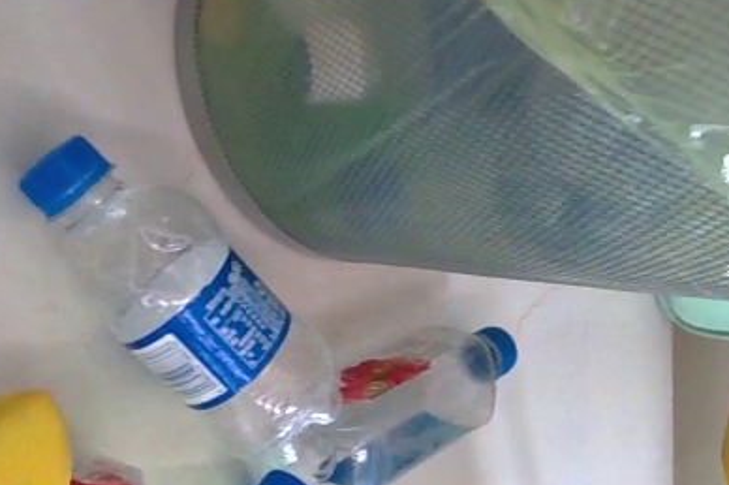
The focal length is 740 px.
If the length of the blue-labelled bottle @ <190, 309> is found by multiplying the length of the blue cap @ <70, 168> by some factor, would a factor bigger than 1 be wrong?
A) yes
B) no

B

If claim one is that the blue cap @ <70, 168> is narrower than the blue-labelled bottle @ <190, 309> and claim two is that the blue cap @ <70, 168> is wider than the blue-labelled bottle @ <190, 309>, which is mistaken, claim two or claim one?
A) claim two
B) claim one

A

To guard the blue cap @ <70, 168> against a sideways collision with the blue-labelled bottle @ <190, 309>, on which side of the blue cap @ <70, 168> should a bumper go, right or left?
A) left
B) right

B

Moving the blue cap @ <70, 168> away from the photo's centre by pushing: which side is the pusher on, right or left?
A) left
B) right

B

